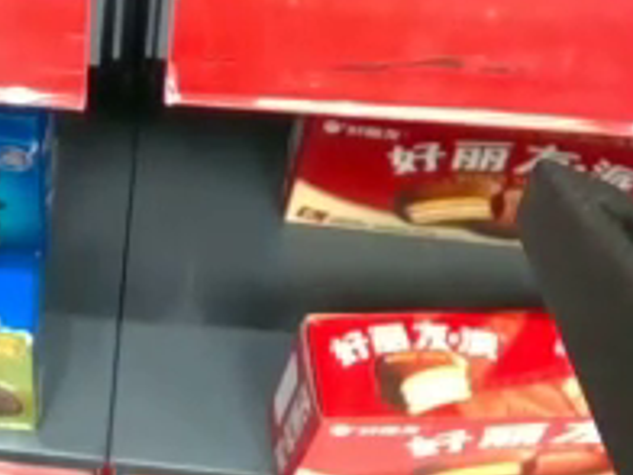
Prompt: Is the point at x=566, y=21 more distant from the camera than 20 centimetres?
Response: Yep

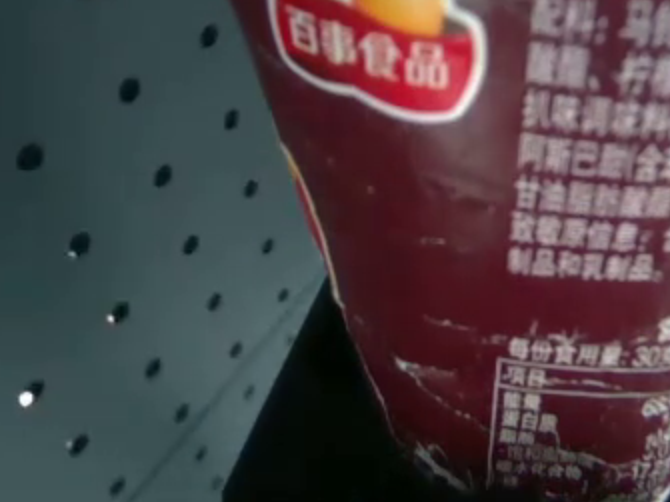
Prompt: Is the point at x=233, y=307 more distant from the camera than 44 centimetres?
Response: Nope

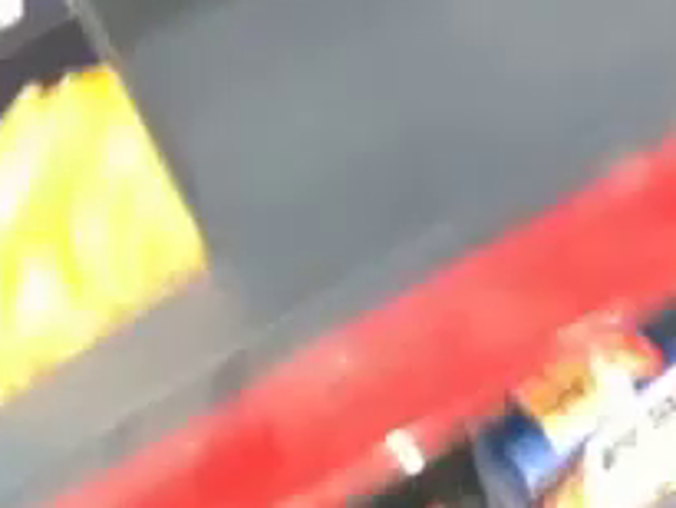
Prompt: Is the point at x=291, y=54 more distant from the camera than 20 centimetres?
Response: Yep

